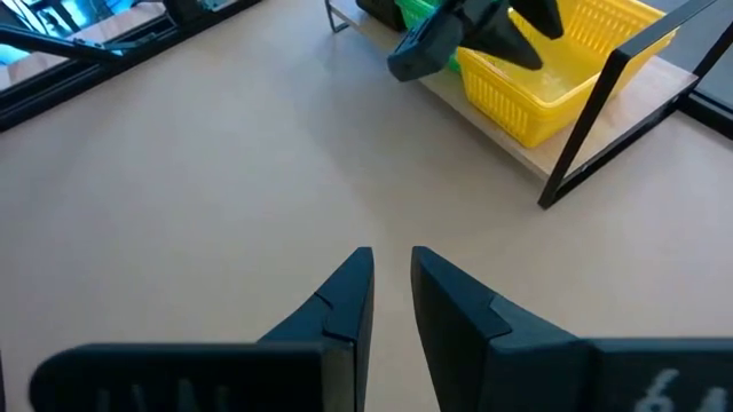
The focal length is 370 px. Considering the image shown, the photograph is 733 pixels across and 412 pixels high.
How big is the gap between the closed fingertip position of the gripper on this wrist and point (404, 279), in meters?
0.24

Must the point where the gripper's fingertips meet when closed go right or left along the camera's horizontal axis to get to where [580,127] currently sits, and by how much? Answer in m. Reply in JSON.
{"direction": "right", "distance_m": 0.147}

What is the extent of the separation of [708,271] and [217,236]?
18.13 inches

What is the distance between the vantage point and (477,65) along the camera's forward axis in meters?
0.34

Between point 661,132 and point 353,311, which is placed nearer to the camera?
point 353,311

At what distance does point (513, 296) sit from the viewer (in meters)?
0.32

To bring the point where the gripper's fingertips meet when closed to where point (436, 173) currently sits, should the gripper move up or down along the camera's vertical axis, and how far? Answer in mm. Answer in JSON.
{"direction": "up", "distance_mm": 55}

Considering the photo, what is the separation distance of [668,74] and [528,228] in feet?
0.71

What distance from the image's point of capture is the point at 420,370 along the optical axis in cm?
30.5

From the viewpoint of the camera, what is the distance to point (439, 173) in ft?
1.32

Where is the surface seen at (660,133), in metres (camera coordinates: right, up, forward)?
(0.309, 0.078, 0.386)

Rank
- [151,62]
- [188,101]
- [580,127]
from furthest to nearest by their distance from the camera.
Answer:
[151,62] > [188,101] > [580,127]

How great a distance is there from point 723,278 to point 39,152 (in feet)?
2.64

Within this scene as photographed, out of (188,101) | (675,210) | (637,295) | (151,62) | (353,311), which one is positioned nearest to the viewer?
(353,311)

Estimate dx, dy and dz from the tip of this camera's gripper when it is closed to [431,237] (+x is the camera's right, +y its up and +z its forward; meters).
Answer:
(0.054, -0.011, 0.255)

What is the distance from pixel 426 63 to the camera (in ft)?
0.75

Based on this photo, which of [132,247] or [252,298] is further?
[132,247]

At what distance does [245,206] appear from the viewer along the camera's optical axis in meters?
0.42

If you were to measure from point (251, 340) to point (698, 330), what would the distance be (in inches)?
14.58

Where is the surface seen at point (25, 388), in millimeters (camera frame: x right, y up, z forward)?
(-319, -170, 347)

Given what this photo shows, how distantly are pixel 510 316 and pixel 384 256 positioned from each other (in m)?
0.29

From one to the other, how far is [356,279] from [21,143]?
2.264ft

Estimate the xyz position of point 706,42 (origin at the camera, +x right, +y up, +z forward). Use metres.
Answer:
(0.390, 0.189, 0.423)

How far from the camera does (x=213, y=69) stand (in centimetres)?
56.3

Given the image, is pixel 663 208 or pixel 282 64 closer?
pixel 663 208

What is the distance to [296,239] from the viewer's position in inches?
15.18

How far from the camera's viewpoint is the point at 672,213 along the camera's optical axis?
34.1 cm
